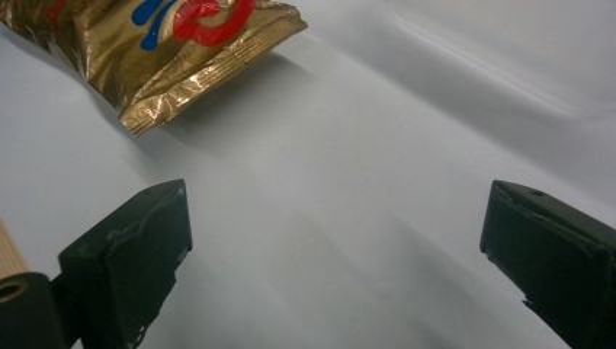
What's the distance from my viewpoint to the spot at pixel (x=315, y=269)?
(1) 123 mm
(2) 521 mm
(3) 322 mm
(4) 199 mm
(1) 123 mm
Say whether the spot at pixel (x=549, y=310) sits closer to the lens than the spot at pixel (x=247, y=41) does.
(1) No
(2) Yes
(2) Yes
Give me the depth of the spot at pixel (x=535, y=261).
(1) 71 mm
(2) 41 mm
(1) 71 mm
